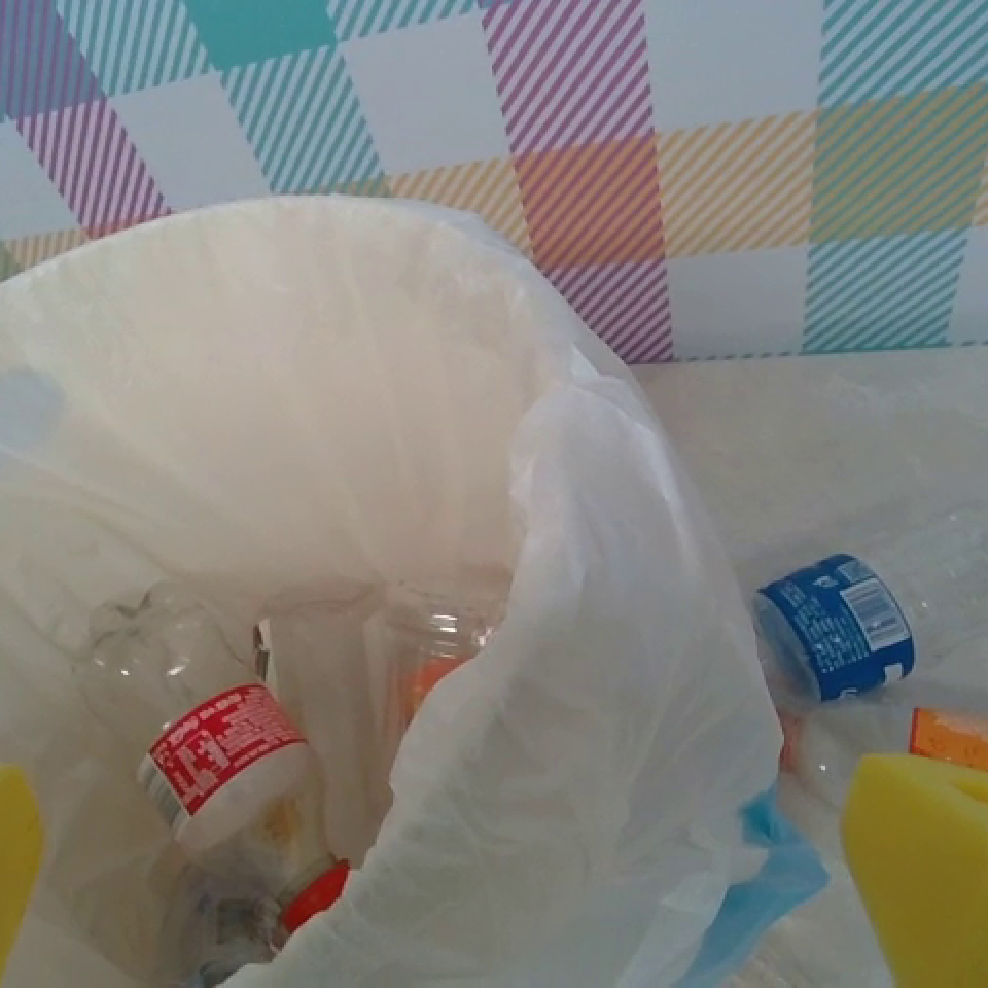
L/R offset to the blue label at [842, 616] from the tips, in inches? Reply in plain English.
I need to move sideways to line up with the blue label at [842, 616], and the move is 7.4 in to the right.
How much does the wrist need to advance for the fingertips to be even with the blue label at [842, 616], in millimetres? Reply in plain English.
Looking down the gripper's axis, the fingertips are behind the blue label at [842, 616] by 237 mm.
